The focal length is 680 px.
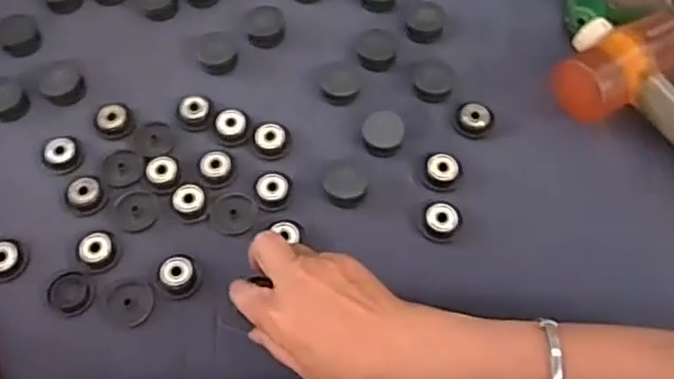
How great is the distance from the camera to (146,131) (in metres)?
0.544

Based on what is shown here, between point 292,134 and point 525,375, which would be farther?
point 292,134

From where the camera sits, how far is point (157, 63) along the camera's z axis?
57.6 centimetres

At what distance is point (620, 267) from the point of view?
0.484 m

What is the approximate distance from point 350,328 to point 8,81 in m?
0.381

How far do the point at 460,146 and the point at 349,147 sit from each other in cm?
8.7

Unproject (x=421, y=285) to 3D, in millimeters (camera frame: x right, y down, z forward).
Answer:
(63, 71, 504)

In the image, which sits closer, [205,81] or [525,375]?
[525,375]

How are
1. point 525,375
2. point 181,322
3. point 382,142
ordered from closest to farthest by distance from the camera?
point 525,375, point 181,322, point 382,142

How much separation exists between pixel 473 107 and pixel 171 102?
24.5cm

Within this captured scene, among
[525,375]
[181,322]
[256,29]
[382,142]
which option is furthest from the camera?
[256,29]

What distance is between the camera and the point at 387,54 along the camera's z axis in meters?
0.577

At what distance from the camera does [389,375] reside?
0.387 m

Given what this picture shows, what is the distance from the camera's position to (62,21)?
2.009 ft

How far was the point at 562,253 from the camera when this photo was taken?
0.495m

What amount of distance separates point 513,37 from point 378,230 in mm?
210

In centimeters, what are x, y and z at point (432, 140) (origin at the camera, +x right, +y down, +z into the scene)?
(7.6, -3.9, 53.9)

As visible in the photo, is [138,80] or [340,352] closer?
[340,352]

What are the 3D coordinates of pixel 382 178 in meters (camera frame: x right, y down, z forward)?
(0.035, -0.008, 0.526)

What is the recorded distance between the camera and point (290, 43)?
1.955 ft

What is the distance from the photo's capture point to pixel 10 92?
567 mm

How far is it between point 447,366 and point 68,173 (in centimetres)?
32.6

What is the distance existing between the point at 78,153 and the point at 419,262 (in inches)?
10.95
